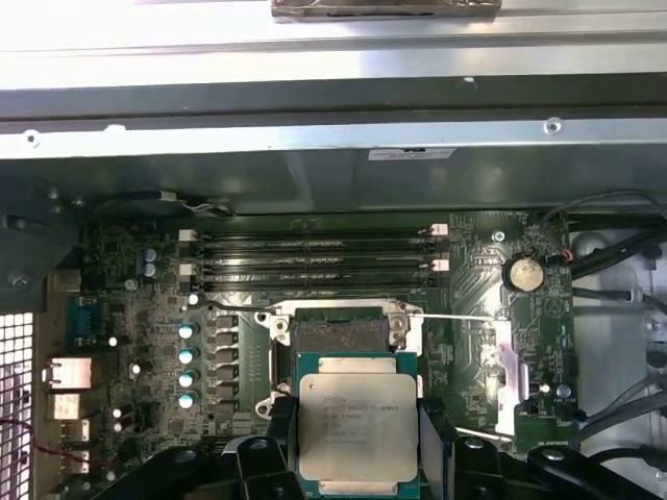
<question>How far do you reckon the round coin battery @ (523, 273) is from the cpu cover @ (510, 369) in cm?</question>
<answer>About 6.8 cm</answer>
<question>What's the depth to the spot at pixel (443, 382) in cm?</question>
<answer>About 24.9 cm</answer>
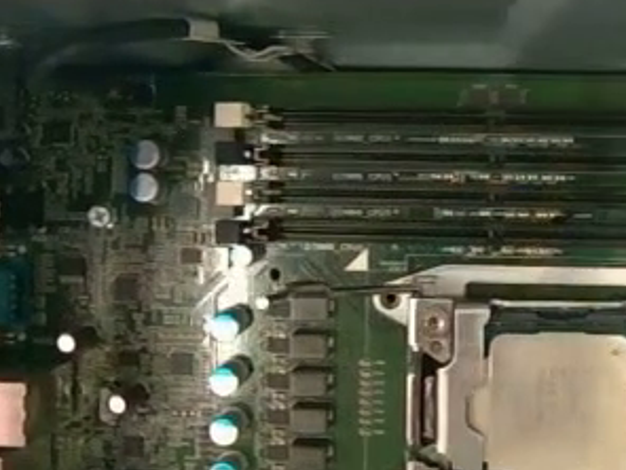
<question>How far do you reckon the cpu cover @ (451, 399) is from the spot at pixel (187, 265) in cm?</question>
<answer>About 8.2 cm</answer>
<question>What's the depth to the cpu cover @ (451, 399) in cm?</question>
<answer>About 22.7 cm</answer>
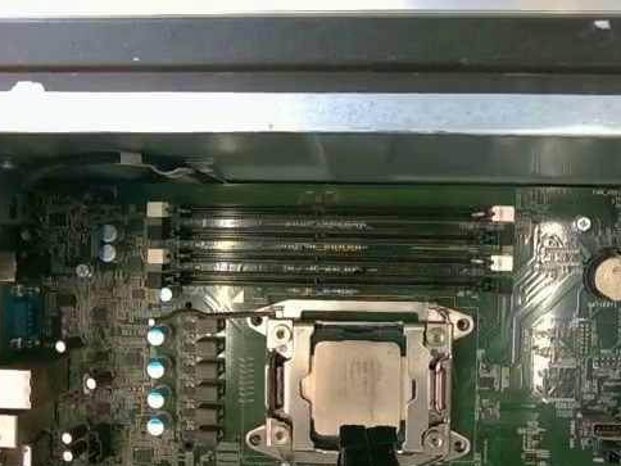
<question>How far do you reckon the spot at pixel (94, 168) is from the cpu cover @ (279, 380) in cm?</question>
<answer>About 12.0 cm</answer>
<question>What's the depth to the cpu cover @ (279, 380) in cm?</question>
<answer>About 22.9 cm</answer>
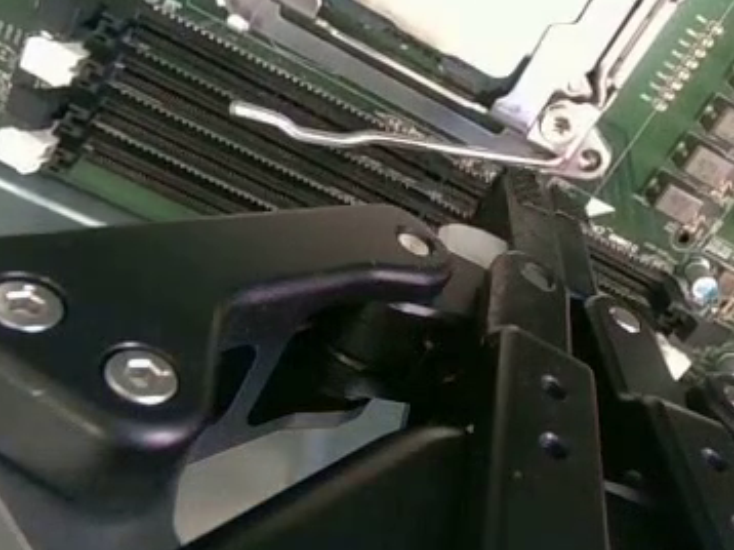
<question>How far do you reckon the spot at pixel (357, 62) is from the spot at pixel (431, 29) in cm?</question>
<answer>About 1.9 cm</answer>
<question>What's the depth to the spot at pixel (60, 245) in cm?</question>
<answer>About 8.3 cm</answer>
